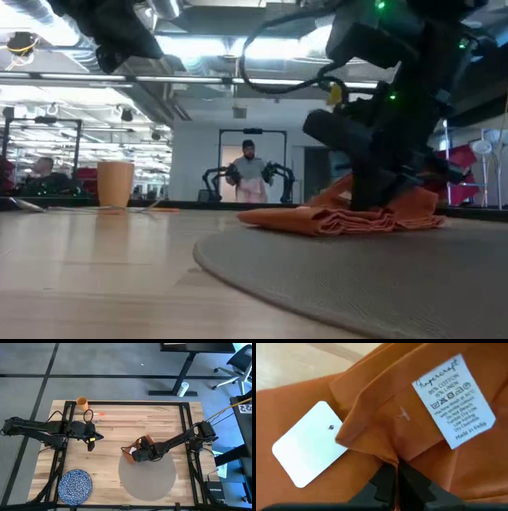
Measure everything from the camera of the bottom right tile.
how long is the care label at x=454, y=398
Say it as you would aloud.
four centimetres
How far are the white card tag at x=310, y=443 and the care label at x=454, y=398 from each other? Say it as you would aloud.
nine centimetres
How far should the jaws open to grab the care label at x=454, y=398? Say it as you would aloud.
three centimetres
